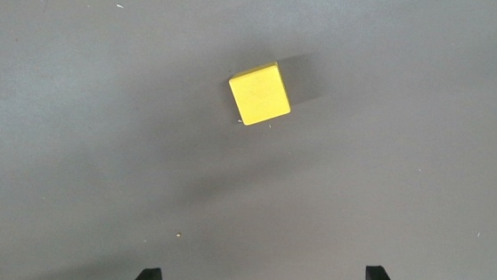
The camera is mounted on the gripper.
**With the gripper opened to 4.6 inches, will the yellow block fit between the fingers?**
yes

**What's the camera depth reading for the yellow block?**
approx. 13.5 inches

